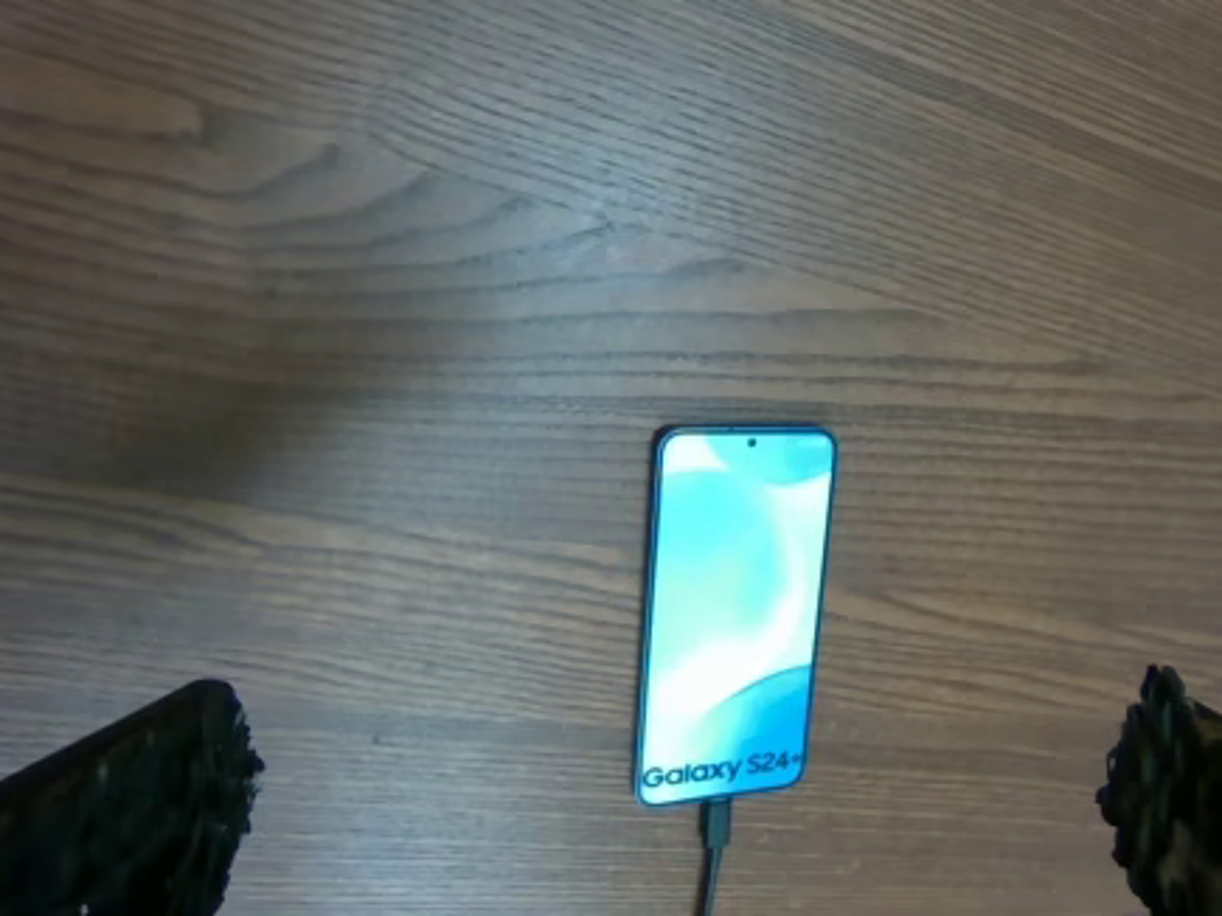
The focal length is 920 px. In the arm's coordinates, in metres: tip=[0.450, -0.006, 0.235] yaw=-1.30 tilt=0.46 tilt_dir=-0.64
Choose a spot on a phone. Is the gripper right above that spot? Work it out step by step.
Phone: pixel (743, 479)
Spot straight below the gripper: (442, 388)
Gap right in the picture ≈ 0.111 m
Gap up in the picture ≈ -0.039 m
Picture right, in the arm's axes = (cos(yaw), sin(yaw)) = (cos(-1.30), sin(-1.30)) = (0.267, -0.964)
Picture up, in the arm's axes = (-sin(yaw), cos(yaw)) = (0.964, 0.267)
Move = gap right × picture right + gap up × picture up = 0.111 × (0.267, -0.964) + (-0.039) × (0.964, 0.267) = (-0.008, -0.117) m
Goal = tip + move = (0.450, -0.006) + (-0.008, -0.117) = (0.442, -0.123) m
Length of the move = √((-0.008)² + (-0.117)²) = 0.117 m
Lined up (within 0.02 m)? 0.117 ≥ 0.02, so no
